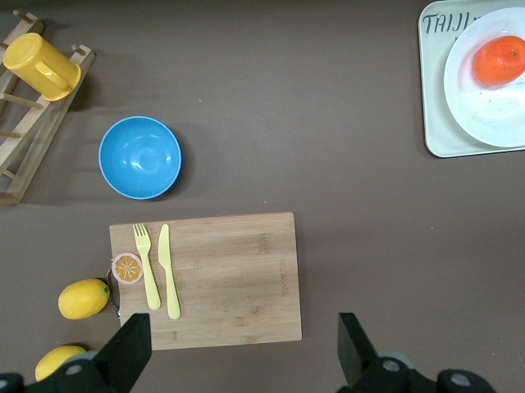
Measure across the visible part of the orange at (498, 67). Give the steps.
True size ≈ 7.3 cm
Edge pixels: (498, 38), (498, 84)
Size in the image = 84 - 38 = 46 px
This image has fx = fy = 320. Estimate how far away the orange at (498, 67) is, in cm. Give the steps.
Distance = focal length * true size / size in the image = 320 * 7.3 / 46 = 50.8 cm
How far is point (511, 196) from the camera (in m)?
0.571
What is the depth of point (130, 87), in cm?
55.7
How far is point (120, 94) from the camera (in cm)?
55.7
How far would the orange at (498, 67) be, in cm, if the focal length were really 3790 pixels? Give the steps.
Distance = focal length * true size / size in the image = 3790 * 7.3 / 46 = 601.5 cm
